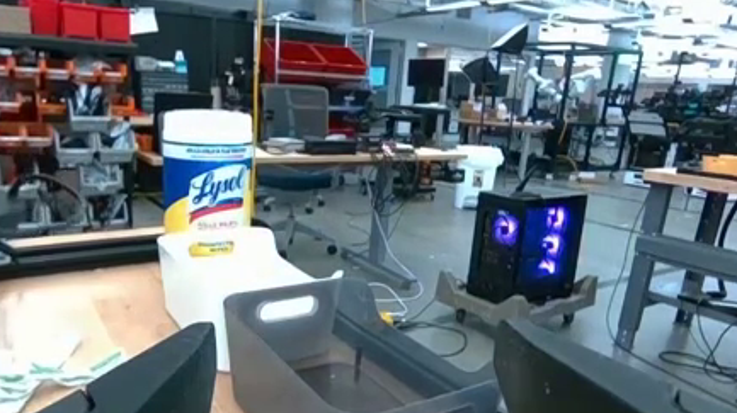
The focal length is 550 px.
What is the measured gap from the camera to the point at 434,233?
4113 mm

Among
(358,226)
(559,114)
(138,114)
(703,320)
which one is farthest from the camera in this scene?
(559,114)

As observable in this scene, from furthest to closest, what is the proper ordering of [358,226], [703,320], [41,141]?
[358,226] → [703,320] → [41,141]

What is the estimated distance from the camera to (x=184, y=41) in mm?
5116

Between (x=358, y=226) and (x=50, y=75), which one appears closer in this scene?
(x=50, y=75)

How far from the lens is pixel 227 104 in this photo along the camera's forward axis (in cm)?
502.4

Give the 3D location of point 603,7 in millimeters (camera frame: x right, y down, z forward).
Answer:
(2119, -1809, 5434)

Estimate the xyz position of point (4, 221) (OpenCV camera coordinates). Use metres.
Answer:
(-0.317, 0.012, 0.438)

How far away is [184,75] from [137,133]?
2908 millimetres

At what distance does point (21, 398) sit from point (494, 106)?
490.4 centimetres

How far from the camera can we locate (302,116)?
11.059ft

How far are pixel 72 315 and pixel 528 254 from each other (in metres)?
2.209

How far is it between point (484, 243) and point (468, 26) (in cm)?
381.1

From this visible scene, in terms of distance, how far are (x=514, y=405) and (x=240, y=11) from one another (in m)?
5.874

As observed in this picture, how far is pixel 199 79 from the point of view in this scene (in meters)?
5.205

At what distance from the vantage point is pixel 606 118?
5206 mm

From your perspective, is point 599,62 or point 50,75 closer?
point 50,75

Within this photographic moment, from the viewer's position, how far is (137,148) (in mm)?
2246

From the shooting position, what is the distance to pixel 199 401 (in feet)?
0.287

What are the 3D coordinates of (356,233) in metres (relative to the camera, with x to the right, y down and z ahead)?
(-0.095, 0.195, 3.831)

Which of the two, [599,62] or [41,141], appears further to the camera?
[599,62]

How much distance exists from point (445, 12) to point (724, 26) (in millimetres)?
2394

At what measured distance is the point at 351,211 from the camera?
14.594 feet
